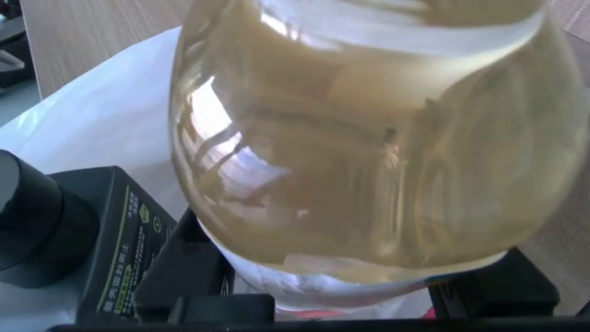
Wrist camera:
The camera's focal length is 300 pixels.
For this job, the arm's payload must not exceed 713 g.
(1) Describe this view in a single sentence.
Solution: A large, glossy, pale yellow see-through container looms close to the camera above black gripper fingers, with a black bottle to its left and a white surface beneath.
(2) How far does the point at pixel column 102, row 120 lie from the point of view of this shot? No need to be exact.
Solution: 19 centimetres
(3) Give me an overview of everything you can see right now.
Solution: A rounded, see-through container with a pale yellow tint fills most of the view, just above the black fingers of my gripper. To the left is a black bottle with a black cap and green and white printing on its side. Beneath them is a smooth white surface, with a brownish wood-like surface around it.
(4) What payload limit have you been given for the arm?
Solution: The arm's payload limit is 713 g.
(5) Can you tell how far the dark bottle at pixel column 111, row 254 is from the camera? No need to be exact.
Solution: 11 centimetres
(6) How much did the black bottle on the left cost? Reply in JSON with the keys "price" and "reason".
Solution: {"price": null, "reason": "I can't tell what the bottle cost from the photo."}
